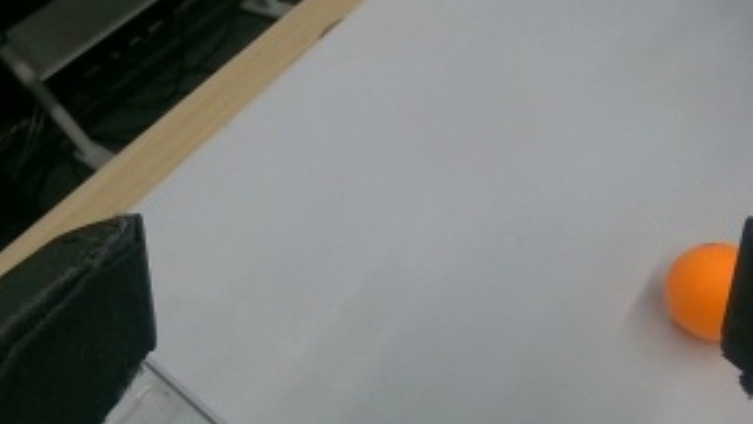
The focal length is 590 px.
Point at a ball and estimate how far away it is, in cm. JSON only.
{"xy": [703, 287], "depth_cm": 23.2}
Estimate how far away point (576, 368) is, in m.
0.261
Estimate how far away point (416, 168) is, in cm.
36.5
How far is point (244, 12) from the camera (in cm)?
205.0
